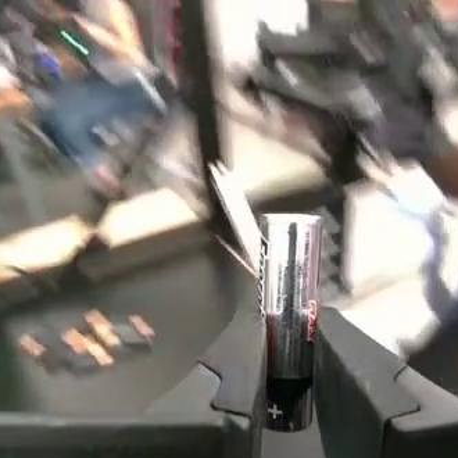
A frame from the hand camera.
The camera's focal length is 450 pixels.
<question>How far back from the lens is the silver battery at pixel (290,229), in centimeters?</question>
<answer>10.2 cm.</answer>
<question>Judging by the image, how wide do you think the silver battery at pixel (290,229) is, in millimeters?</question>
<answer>About 13 mm.</answer>
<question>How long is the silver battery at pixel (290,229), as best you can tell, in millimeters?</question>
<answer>Roughly 36 mm at its longest.</answer>
